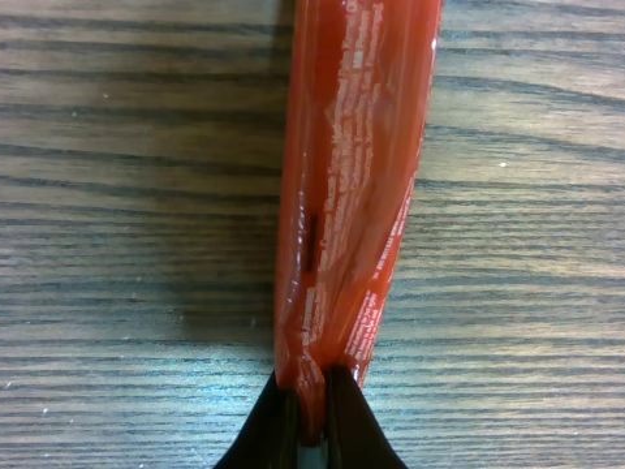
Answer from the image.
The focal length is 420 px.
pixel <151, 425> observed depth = 0.102 m
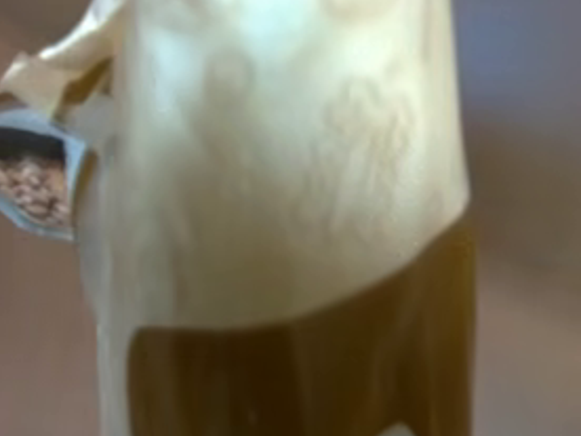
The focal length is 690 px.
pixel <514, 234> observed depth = 0.463 m
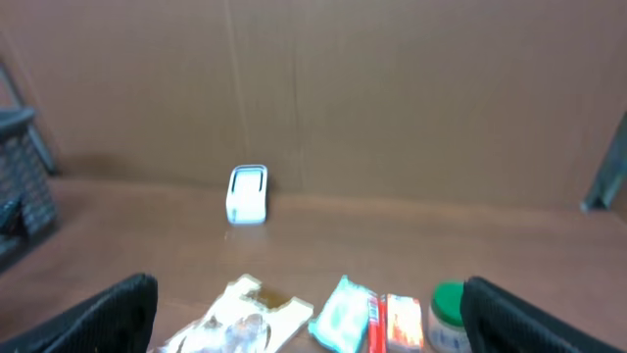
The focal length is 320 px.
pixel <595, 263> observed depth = 0.584 m
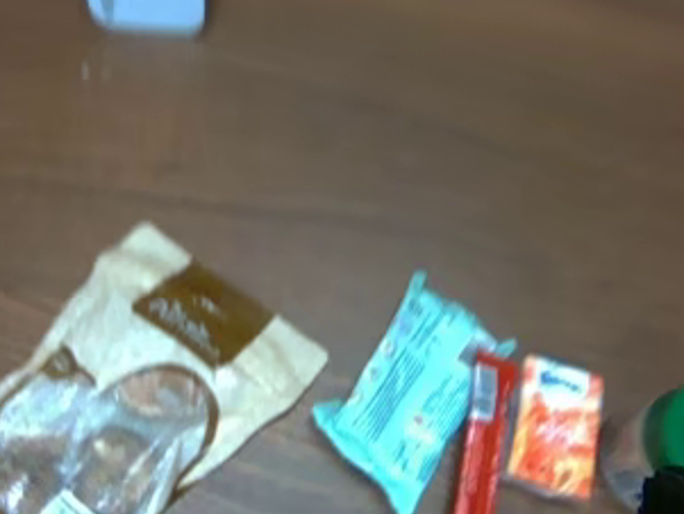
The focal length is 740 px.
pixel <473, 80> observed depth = 0.581 m
